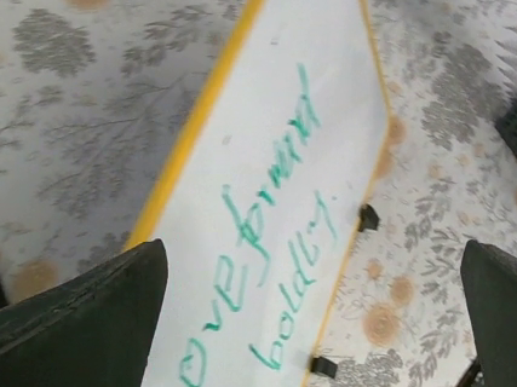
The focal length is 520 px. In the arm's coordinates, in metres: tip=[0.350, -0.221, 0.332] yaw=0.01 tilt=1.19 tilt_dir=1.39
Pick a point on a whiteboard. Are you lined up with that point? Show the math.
Whiteboard: pixel (264, 184)
Spot straight below the gripper: (204, 288)
Error right in the picture ≈ 0.034 m
Error up in the picture ≈ 0.062 m
Picture right, in the arm's axes = (cos(yaw), sin(yaw)) = (cos(0.01), sin(0.01)) = (1.000, 0.010)
Picture up, in the arm's axes = (-sin(yaw), cos(yaw)) = (-0.010, 1.000)
Move = error right × picture right + error up × picture up = 0.034 × (1.000, 0.010) + 0.062 × (-0.010, 1.000) = (0.033, 0.062) m
New position = tip + move = (0.350, -0.221) + (0.033, 0.062) = (0.383, -0.159) m
Length of the move = √(0.033² + 0.062²) = 0.070 m
Lined up (within 0.02 m)? 0.070 ≥ 0.02, so no
